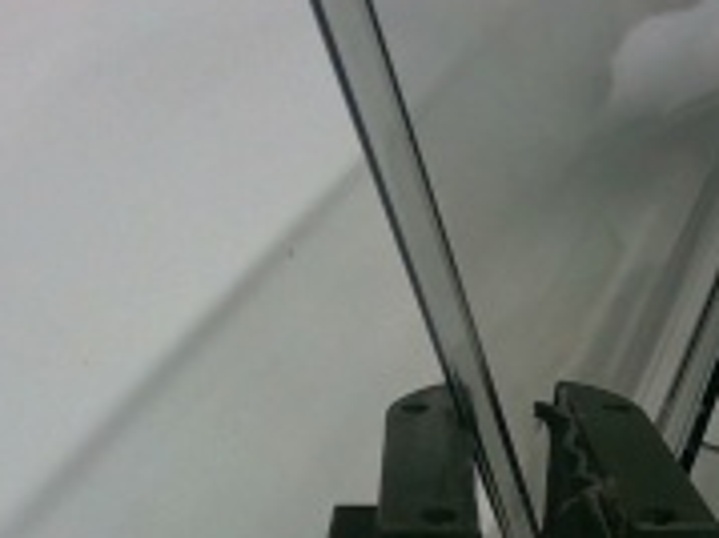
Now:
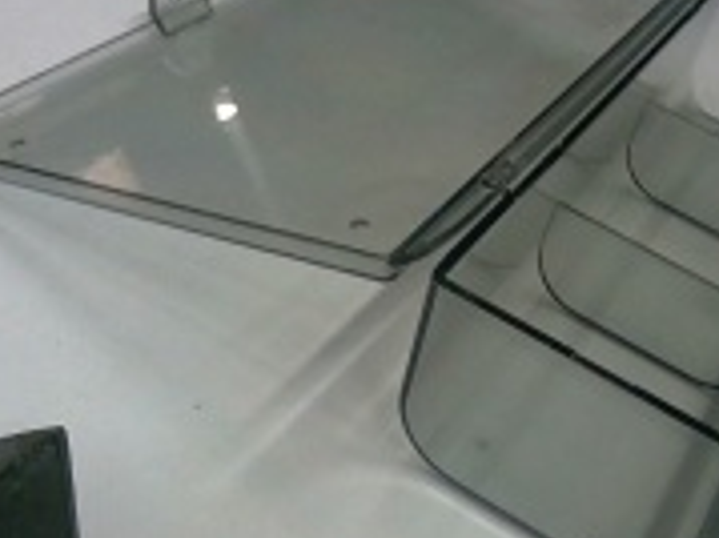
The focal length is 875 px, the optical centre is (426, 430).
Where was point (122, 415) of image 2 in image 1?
out of view
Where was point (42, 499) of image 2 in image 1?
on the gripper
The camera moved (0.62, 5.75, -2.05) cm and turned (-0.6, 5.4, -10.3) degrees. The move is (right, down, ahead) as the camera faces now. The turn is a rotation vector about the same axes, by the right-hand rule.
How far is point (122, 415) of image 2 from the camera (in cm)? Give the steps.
Same point in image 1: out of view, so can't triangulate
Depth ~ 16.2 cm
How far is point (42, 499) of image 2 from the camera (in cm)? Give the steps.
Same point in image 1: it moves with the camera, so can't triangulate
Depth ~ 7.9 cm
